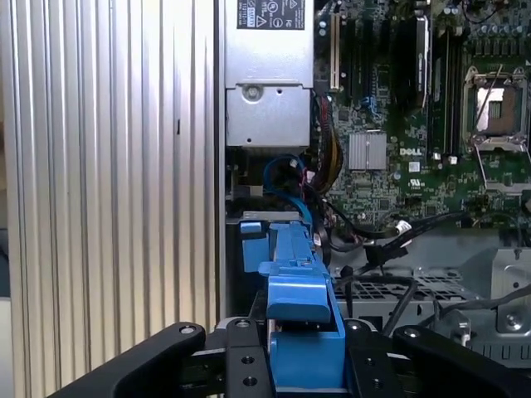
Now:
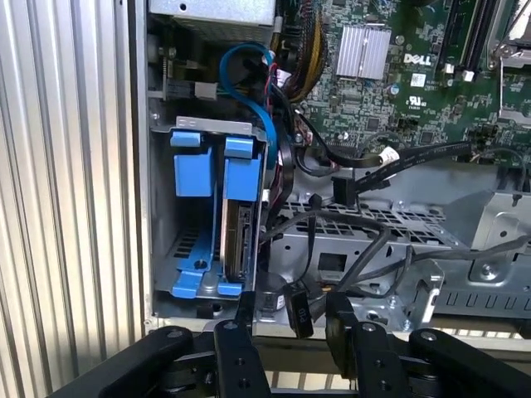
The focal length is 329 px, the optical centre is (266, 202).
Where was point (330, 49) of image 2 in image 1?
[342, 151]
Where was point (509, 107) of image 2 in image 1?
[492, 180]
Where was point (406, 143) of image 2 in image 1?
[415, 217]
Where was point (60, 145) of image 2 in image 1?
[125, 244]
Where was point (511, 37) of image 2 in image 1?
[479, 129]
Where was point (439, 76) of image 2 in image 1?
[430, 162]
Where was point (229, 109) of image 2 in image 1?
[272, 203]
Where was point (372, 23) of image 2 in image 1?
[371, 130]
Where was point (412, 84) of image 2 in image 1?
[410, 170]
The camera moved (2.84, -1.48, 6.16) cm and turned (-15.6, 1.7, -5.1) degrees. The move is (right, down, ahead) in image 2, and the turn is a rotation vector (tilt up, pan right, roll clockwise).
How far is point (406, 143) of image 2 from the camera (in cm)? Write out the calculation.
Match in image 1: (415, 217)
Lens distortion: small
With the camera's turn undone = (415, 217) rotated by (15.6, -1.7, 5.1) degrees = (408, 140)
Disparity in y = 140 − 143 = -3 px, too small to triangulate
Depth by eye ≈ 33.2 cm
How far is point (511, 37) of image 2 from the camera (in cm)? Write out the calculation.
Match in image 1: (479, 129)
Lens distortion: small
With the camera's turn undone = (479, 129) rotated by (15.6, -1.7, 5.1) degrees = (495, 50)
Disparity in x = 495 − 511 = -16 px
Pixels from centre = 495 − 266 = 229 px
Depth = (focal length × move right − pixels from centre × move ahead) / disparity = (329 × 2.84 − 229 × 6.16) / (-16) = (934.36 − 1410.64) / (-16) = -476.28 / (-16) = 29.8 cm
